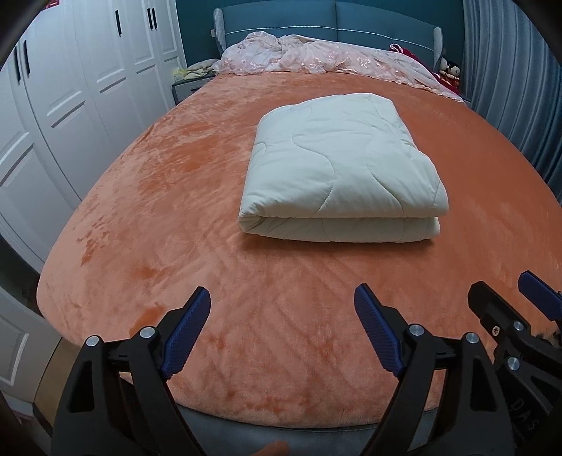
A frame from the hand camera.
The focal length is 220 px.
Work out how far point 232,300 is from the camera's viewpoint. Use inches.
8.7
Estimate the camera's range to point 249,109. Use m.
0.606
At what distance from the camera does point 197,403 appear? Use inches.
6.0
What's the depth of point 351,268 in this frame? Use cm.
24.0
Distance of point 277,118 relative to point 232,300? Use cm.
28.4
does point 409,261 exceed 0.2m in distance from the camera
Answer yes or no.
Yes
